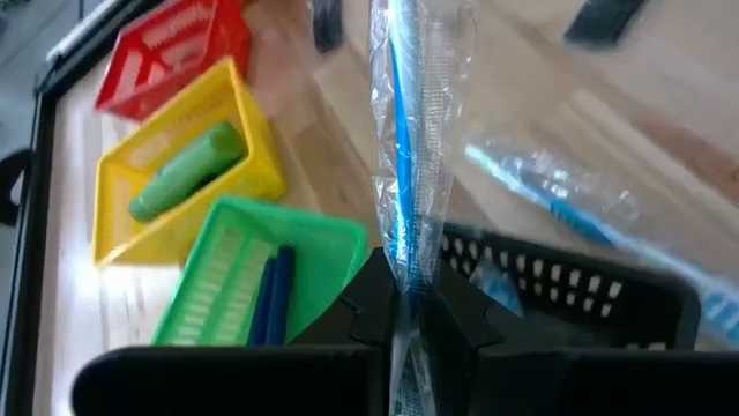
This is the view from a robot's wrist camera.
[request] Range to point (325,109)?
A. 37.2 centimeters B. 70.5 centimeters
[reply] A
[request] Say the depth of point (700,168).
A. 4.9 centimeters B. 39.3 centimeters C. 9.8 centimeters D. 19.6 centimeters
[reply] D
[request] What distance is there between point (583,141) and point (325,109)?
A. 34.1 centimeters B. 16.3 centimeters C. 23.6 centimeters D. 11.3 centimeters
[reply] C
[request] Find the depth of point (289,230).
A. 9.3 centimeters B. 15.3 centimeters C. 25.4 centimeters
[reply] C
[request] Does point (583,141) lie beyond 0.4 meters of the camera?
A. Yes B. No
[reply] B
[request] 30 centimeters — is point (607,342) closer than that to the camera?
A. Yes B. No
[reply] A
